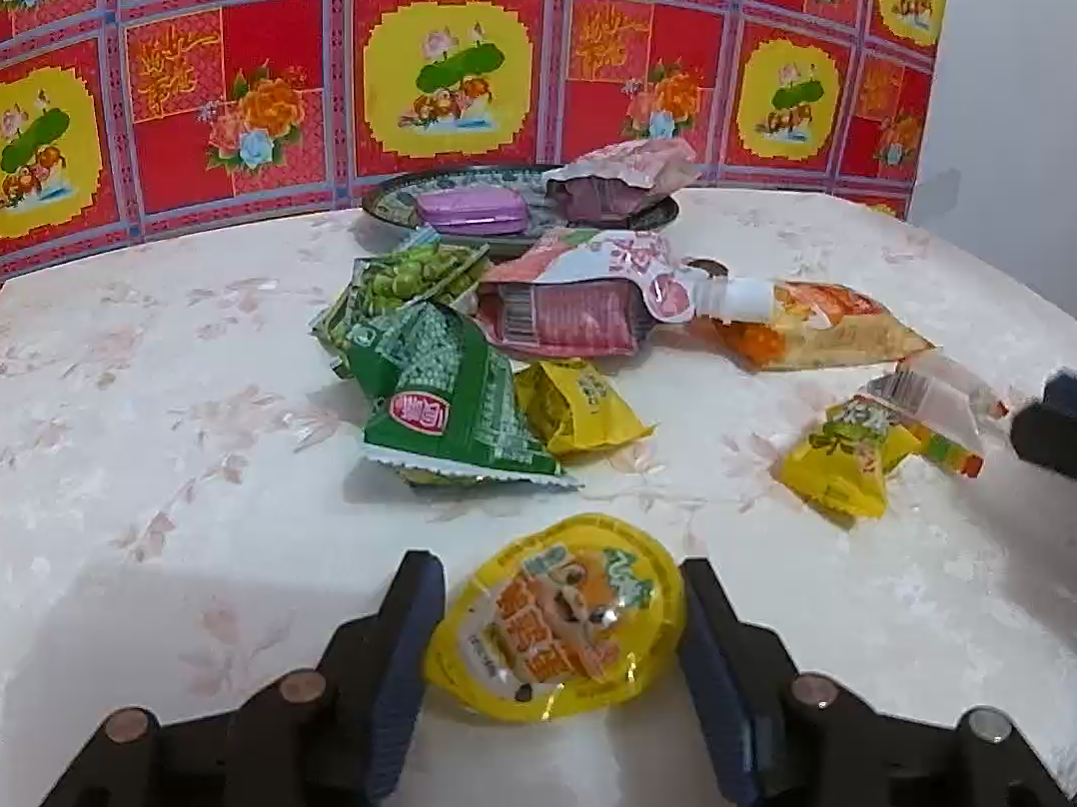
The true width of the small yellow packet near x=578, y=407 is 3.3 cm.
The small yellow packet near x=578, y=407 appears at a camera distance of 16.2 cm.
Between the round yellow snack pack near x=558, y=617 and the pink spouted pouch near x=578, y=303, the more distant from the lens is the pink spouted pouch.
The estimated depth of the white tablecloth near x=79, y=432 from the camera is 16.2 cm.
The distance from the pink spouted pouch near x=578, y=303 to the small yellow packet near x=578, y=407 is 4.5 cm.
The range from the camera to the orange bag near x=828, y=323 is 21.1 cm.
